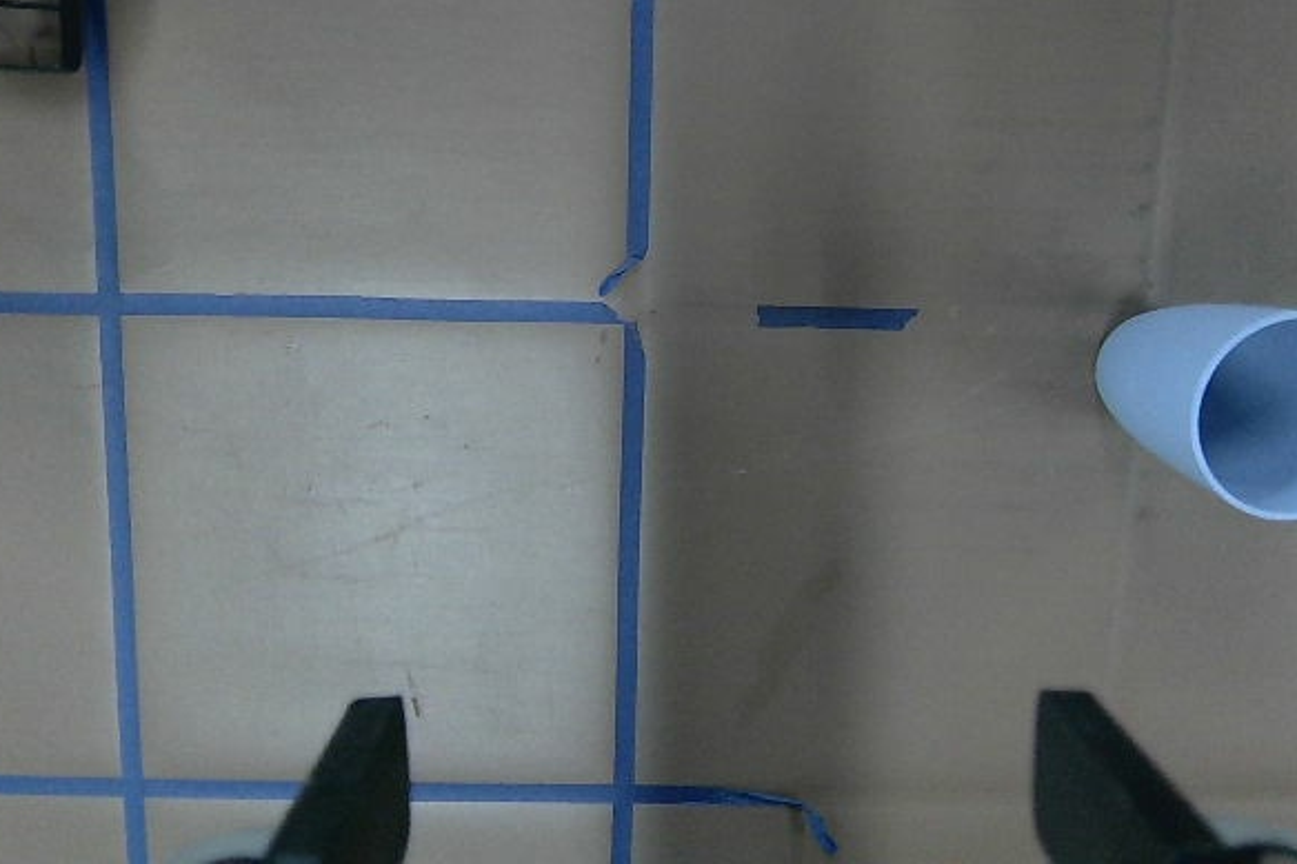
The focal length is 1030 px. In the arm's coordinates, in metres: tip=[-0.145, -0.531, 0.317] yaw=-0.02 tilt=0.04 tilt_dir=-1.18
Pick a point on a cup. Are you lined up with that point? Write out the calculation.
Cup: pixel (1235, 392)
Spot straight below the gripper: (663, 361)
Error right in the image ≈ 0.257 m
Error up in the image ≈ -0.015 m
Image right, in the arm's axes = (cos(yaw), sin(yaw)) = (cos(-0.02), sin(-0.02)) = (1.000, -0.020)
Image up, in the arm's axes = (-sin(yaw), cos(yaw)) = (0.020, 1.000)
Move = error right · image right + error up · image up = 0.257 · (1.000, -0.020) + (-0.015) · (0.020, 1.000) = (0.257, -0.020) m
Goal = tip + move = (-0.145, -0.531) + (0.257, -0.020) = (0.112, -0.551) m
Length of the move = √(0.257² + (-0.020)²) = 0.258 m
Lined up (within 0.02 m)? 0.258 ≥ 0.02, so no
